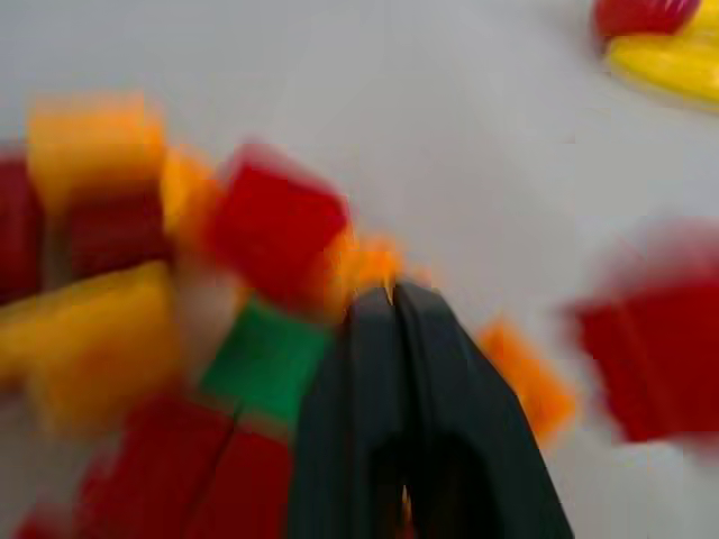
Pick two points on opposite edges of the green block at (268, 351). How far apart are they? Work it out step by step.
True span ~ 3.0 cm
Endpoints: (244, 412), (284, 314)
Apparent span = sqrt((284 - 244)**2 + (412 - 314)**2) = 106 px
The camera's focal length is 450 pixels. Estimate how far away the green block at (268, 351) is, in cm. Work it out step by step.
Distance = focal length * true span / apparent span = 450 * 3.0 / 106 = 12.7 cm
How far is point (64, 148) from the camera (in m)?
0.14
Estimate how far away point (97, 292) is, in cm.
12.1
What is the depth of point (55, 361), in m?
0.11
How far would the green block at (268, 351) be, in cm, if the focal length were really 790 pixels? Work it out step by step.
Distance = focal length * true span / apparent span = 790 * 3.0 / 106 = 22.4 cm
